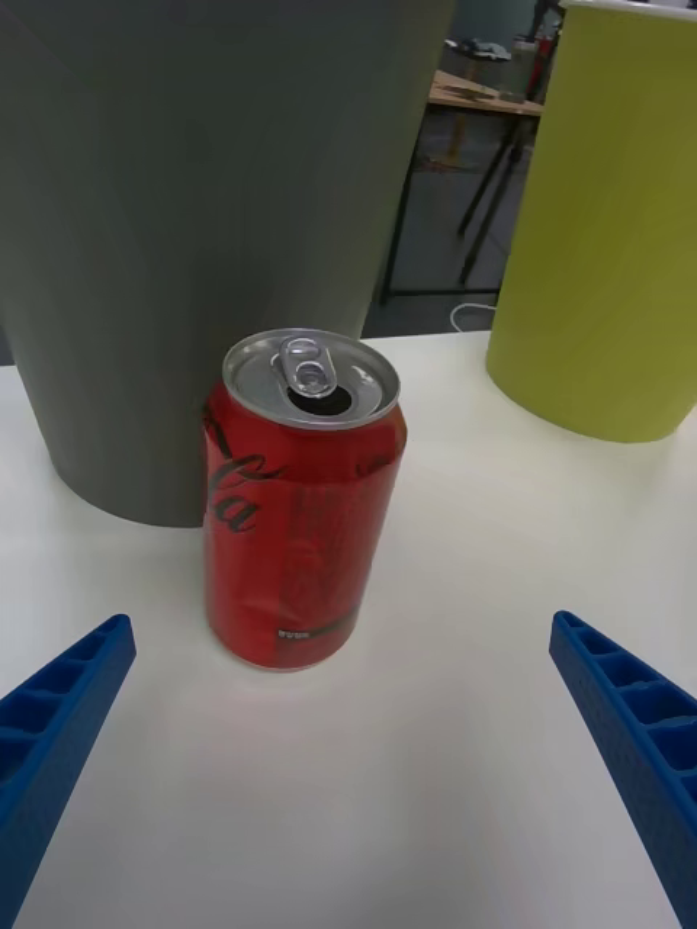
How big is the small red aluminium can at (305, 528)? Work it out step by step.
Real size ≈ 13.1 cm
Edges: (305, 330), (305, 668)
Size in the image = 668 − 330 = 338 px
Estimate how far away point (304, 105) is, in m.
0.167
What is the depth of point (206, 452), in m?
0.180
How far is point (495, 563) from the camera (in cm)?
29.5
